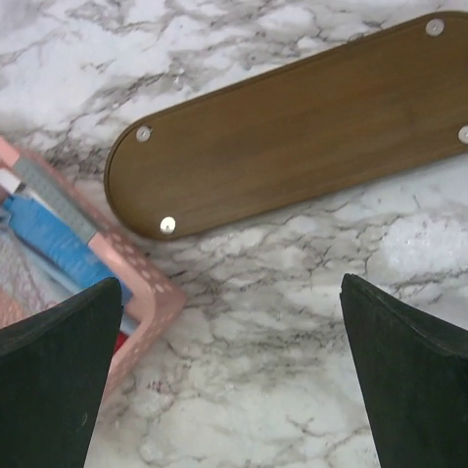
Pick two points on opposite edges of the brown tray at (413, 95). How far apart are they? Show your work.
Actual size ≈ 9.9 cm
Edges: (294, 64), (336, 190)
Apparent size = √((336 - 294)² + (190 - 64)²) = 133 px
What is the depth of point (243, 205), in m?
0.280
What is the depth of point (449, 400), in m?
0.070
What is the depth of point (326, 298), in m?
0.289
